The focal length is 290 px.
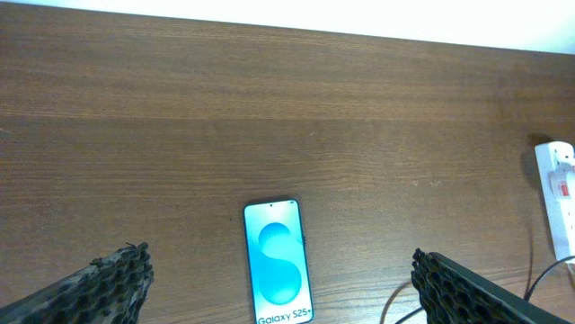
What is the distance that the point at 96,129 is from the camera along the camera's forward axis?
361mm

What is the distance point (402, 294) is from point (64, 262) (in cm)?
43.7

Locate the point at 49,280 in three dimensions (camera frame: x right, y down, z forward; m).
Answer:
(-0.265, 0.131, 0.321)

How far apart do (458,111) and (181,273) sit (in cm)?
50.6

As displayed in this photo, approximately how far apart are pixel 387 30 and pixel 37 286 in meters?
0.587

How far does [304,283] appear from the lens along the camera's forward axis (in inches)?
14.93

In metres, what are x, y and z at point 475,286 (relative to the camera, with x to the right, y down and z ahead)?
(0.045, 0.030, 0.070)

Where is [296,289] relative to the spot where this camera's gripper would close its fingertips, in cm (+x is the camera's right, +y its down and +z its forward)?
(1.1, 12.9, 27.9)

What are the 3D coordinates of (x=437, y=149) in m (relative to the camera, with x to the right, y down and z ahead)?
(0.248, -0.021, 0.479)

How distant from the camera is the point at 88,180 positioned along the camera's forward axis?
348mm

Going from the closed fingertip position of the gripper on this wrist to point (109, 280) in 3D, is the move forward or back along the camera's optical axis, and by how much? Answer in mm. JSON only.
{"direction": "back", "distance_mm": 18}

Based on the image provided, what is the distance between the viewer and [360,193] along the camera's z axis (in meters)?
0.431

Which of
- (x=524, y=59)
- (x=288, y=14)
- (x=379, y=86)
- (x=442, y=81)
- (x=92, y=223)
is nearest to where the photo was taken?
(x=92, y=223)

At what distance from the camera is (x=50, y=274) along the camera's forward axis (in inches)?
12.68

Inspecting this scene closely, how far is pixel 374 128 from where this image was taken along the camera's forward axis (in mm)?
457

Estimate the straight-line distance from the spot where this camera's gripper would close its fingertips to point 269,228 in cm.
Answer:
29.1

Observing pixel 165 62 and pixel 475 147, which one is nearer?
pixel 165 62

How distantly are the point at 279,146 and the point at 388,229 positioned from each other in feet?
0.662

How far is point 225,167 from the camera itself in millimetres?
391

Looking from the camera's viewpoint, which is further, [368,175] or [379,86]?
[379,86]

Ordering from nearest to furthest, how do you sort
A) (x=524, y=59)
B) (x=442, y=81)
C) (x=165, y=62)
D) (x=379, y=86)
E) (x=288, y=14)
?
1. (x=165, y=62)
2. (x=288, y=14)
3. (x=379, y=86)
4. (x=442, y=81)
5. (x=524, y=59)

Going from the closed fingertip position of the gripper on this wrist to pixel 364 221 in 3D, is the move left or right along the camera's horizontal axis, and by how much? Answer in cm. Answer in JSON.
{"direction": "right", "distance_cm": 11.2}

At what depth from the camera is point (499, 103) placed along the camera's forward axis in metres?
0.532

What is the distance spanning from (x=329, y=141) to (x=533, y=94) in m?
0.442

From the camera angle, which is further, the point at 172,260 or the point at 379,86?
the point at 379,86

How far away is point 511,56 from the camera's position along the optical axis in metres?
0.561
